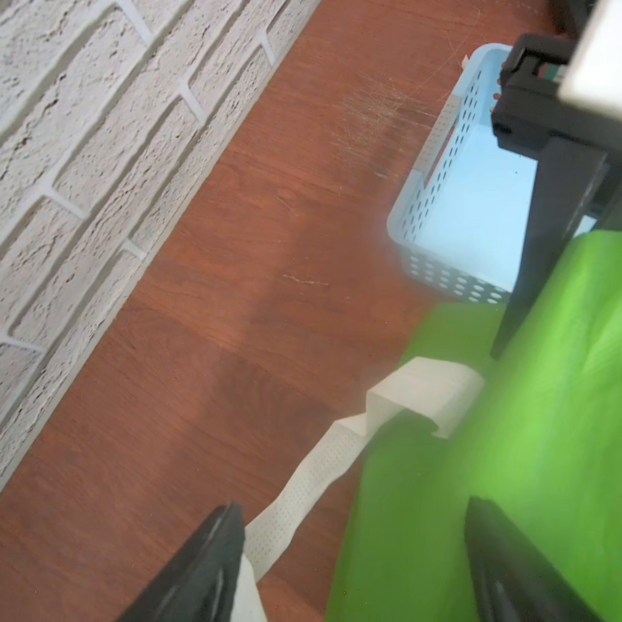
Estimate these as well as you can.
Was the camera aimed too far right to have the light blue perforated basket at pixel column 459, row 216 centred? no
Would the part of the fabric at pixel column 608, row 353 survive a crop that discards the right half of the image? no
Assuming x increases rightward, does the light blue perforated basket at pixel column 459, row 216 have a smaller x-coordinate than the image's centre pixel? no
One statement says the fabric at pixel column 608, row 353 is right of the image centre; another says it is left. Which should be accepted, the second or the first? the first
